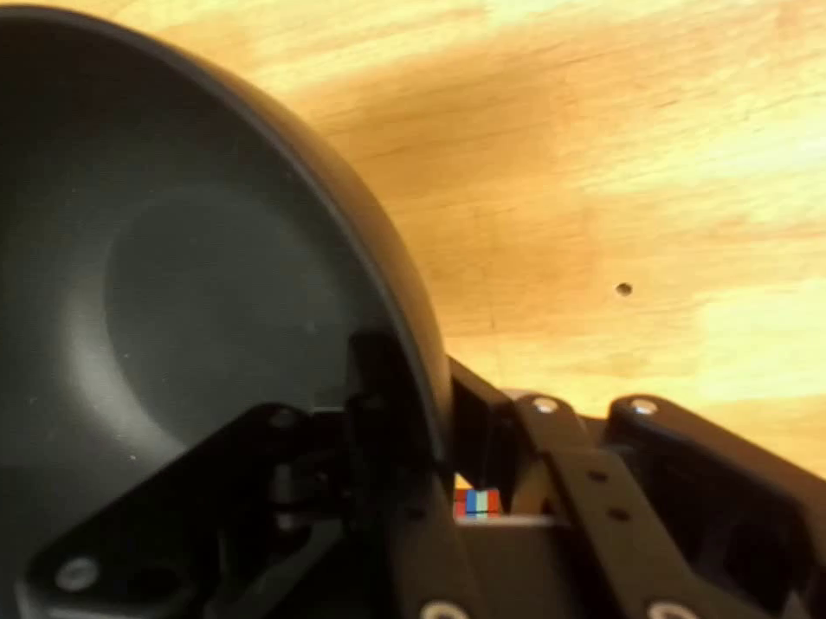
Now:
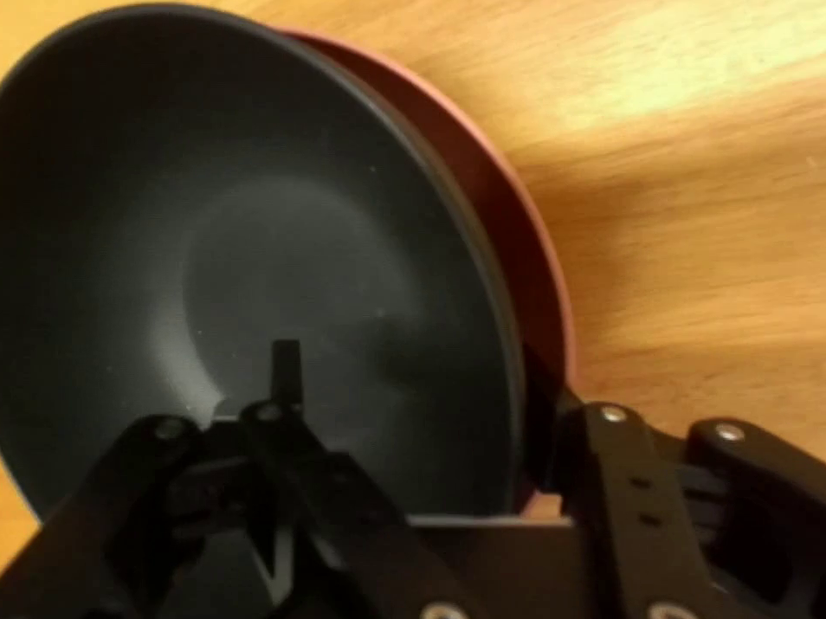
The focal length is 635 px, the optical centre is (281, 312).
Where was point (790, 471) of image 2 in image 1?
on the gripper
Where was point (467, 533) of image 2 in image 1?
on the gripper
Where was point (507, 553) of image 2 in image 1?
on the gripper
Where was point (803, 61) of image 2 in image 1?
[336, 113]
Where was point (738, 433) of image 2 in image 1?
on the gripper
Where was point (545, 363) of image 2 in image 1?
on the gripper
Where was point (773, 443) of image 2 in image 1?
on the gripper
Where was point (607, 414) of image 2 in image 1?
on the gripper
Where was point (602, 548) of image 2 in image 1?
on the gripper
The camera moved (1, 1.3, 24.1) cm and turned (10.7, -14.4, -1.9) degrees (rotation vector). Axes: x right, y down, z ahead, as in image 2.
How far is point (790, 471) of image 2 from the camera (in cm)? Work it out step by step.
Same point in image 1: it moves with the camera, so can't triangulate
Estimated depth ≈ 10.6 cm
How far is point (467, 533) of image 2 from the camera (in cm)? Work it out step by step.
Same point in image 1: it moves with the camera, so can't triangulate
Estimated depth ≈ 9.4 cm
